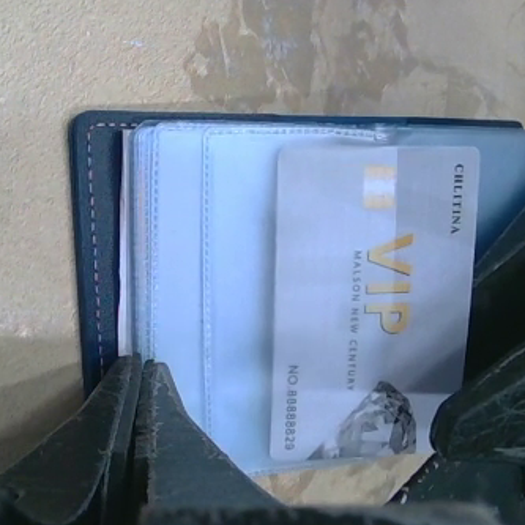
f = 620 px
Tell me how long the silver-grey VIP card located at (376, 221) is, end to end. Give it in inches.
3 inches

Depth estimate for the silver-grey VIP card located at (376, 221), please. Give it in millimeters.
159 millimeters

